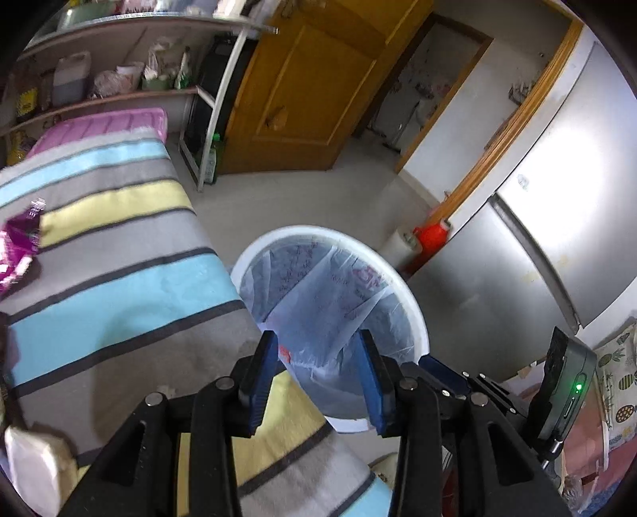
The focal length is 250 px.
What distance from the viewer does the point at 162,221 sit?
0.174 metres

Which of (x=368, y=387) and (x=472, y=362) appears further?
(x=472, y=362)

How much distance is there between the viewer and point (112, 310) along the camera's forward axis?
0.116m

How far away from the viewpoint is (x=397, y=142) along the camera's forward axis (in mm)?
3110

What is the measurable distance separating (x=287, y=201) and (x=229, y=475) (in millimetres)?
1194

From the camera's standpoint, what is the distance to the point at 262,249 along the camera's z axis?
0.894 ft

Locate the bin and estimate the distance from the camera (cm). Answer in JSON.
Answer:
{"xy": [414, 314], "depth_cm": 29.9}

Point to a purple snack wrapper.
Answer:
(20, 242)

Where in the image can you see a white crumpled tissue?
(36, 465)

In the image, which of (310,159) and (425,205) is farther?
(425,205)

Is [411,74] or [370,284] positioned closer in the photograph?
[370,284]

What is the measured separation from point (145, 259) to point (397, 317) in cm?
30.0

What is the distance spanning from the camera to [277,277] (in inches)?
13.81

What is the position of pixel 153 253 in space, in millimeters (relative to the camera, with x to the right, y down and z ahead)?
(-120, -15, 154)

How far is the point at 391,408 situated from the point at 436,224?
3.635 feet

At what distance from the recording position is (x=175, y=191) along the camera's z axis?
0.660 ft

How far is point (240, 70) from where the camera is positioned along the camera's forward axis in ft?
2.292

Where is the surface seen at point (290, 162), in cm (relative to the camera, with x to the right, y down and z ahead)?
(-13.6, -62.8, 129.2)

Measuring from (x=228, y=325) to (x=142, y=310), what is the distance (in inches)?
2.37

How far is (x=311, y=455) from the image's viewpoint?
0.389ft
